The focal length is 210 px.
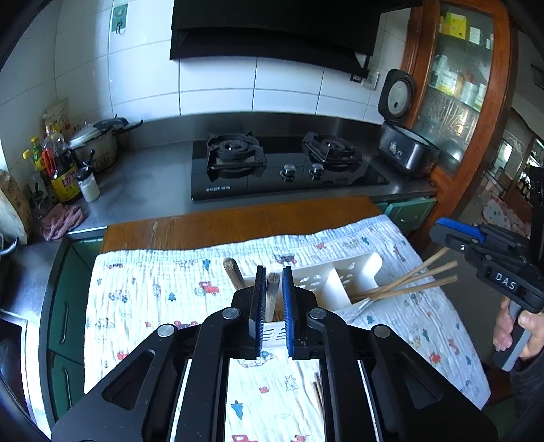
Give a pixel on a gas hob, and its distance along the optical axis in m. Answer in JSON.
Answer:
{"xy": [282, 167], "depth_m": 0.740}

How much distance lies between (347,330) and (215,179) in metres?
0.629

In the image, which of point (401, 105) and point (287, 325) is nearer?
point (287, 325)

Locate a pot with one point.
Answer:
(97, 143)

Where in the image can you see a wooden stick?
(272,296)

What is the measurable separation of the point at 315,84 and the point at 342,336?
3.480 ft

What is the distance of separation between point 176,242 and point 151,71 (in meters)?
0.738

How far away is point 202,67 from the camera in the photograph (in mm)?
659

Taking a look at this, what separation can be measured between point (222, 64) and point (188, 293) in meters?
0.851

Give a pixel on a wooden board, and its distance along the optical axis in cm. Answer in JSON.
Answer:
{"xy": [238, 224], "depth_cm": 48.7}

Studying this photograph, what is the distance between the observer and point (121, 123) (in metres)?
0.533

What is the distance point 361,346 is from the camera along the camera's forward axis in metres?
0.063

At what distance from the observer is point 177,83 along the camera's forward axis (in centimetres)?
67.0

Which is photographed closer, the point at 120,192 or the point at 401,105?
the point at 120,192

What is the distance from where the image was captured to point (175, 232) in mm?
444

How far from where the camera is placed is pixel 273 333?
0.223 meters

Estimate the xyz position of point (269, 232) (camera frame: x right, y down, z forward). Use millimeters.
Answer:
(-11, 29, 479)

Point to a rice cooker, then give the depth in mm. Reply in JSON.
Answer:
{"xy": [405, 150], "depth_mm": 788}

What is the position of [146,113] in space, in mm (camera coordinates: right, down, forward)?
(-558, -464, 705)

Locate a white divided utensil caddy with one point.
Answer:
[343,279]

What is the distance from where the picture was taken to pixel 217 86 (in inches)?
29.11

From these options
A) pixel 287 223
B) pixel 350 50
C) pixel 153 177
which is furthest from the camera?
pixel 350 50

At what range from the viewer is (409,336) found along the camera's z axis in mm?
301
